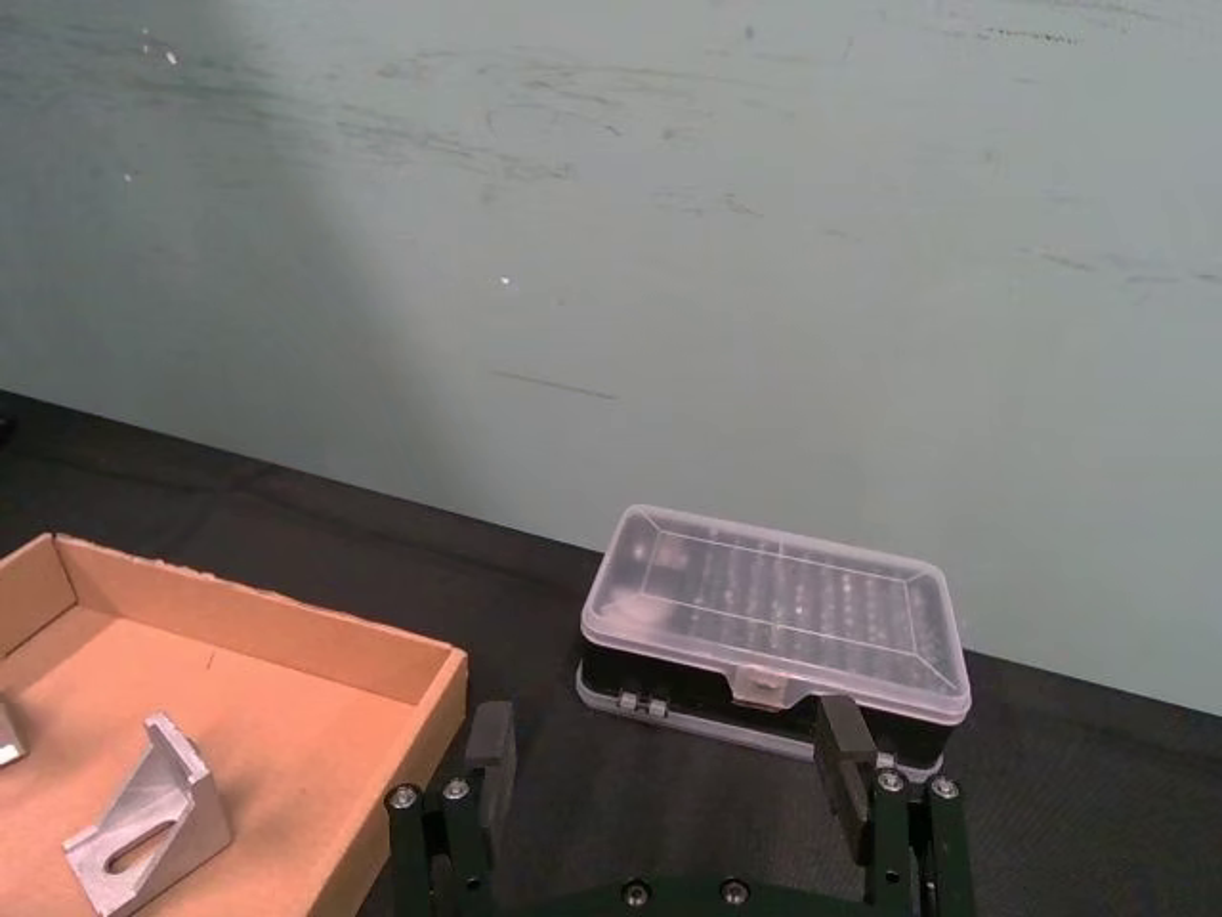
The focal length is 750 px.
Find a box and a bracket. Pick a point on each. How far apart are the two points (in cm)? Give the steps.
Box: pixel (718, 621), depth: about 31.3 cm
Bracket: pixel (167, 801), depth: about 25.9 cm
Gap across the image: about 20.6 cm
Depth gap = 31.3 - 25.9 = 5.4 cm
Straight-line distance = sqrt(gap across the image^2 + depth gap^2) = sqrt(20.6^2 + 5.4^2) = 21.3 cm
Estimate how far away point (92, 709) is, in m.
0.302
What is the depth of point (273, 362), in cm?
78.3
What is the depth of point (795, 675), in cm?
29.4
